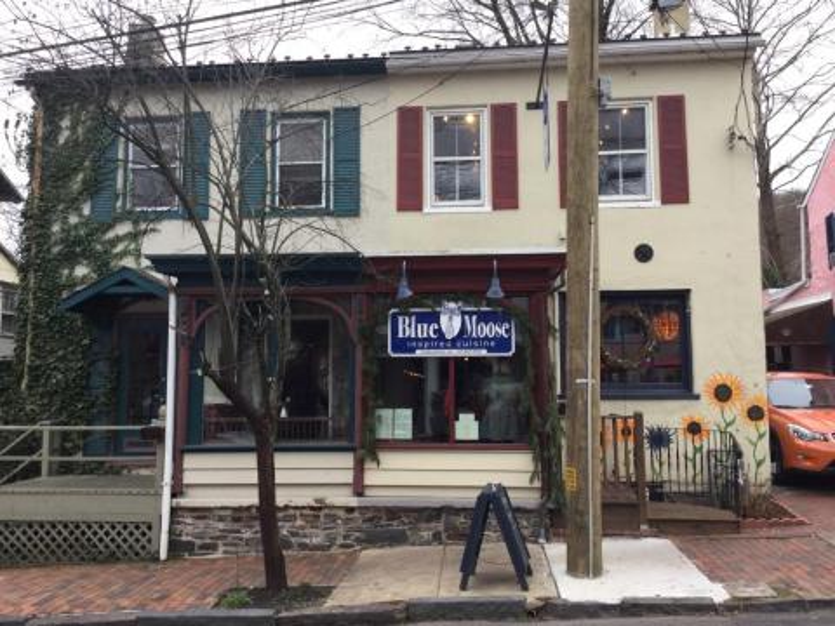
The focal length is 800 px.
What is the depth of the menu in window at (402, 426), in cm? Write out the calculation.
Endpoints: (402, 407), (402, 440)
Actual size ≈ 40.3 cm
Apparent size = 440 - 407 = 33 px
Depth = focal length * actual size / apparent size = 800 * 40.3 / 33 = 977.0 cm
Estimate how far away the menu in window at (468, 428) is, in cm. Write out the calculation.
Endpoints: (466, 412), (466, 441)
Actual size ≈ 35.1 cm
Apparent size = 441 - 412 = 29 px
Depth = focal length * actual size / apparent size = 800 * 35.1 / 29 = 968.3 cm
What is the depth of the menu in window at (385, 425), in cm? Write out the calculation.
Endpoints: (384, 407), (384, 439)
Actual size ≈ 39.8 cm
Apparent size = 439 - 407 = 32 px
Depth = focal length * actual size / apparent size = 800 * 39.8 / 32 = 995.0 cm
